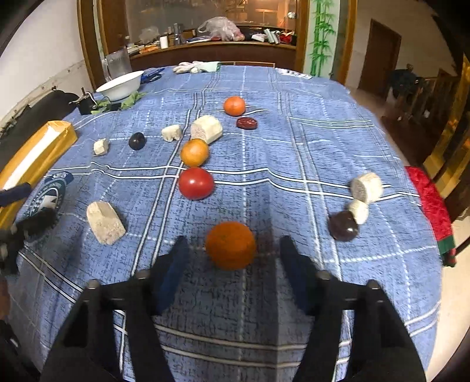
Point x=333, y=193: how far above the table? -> about 0 mm
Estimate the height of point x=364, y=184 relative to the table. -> about 25 mm
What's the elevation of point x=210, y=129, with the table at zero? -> about 21 mm
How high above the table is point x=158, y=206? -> about 0 mm
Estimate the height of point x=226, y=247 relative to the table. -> about 25 mm
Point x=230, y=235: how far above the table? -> about 27 mm
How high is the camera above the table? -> about 135 mm
